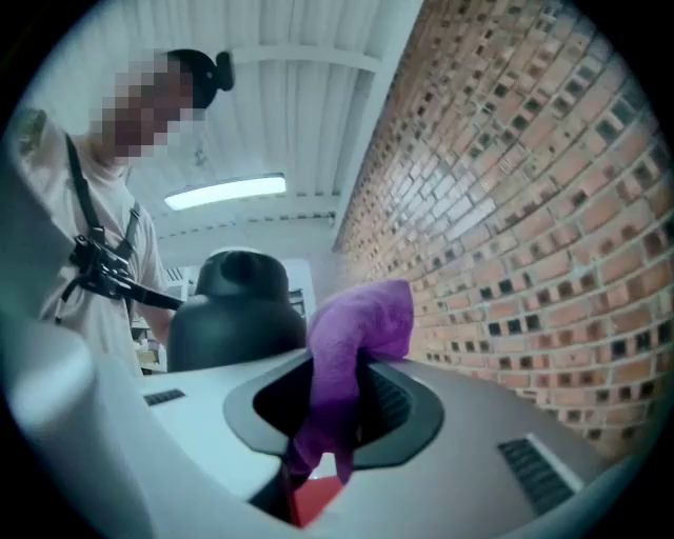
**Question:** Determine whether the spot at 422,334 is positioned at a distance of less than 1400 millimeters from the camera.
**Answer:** Yep

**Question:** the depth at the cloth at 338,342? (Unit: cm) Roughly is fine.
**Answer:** About 9 centimeters from the camera.

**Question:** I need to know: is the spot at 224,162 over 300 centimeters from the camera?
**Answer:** Nope

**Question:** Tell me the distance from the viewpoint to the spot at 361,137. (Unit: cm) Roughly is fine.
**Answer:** The camera is 109 centimeters from the spot at 361,137.

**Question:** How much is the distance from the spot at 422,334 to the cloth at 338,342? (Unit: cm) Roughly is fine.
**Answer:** 85 centimeters

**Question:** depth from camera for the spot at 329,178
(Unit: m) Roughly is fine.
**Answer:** The spot at 329,178 sits about 1.83 meters away.

